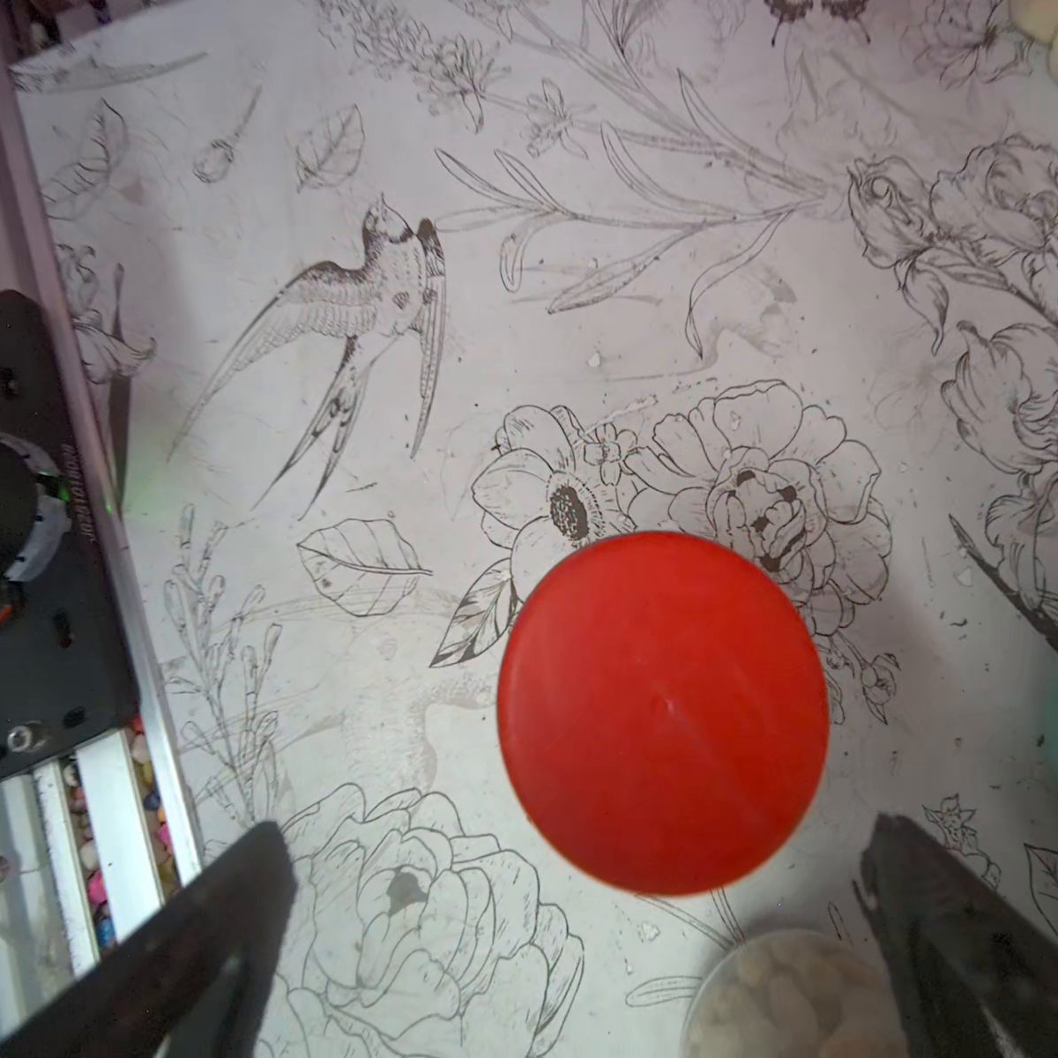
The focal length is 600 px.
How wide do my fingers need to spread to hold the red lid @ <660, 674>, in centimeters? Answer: 6.3 centimeters
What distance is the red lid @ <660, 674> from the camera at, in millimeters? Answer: 114 millimeters
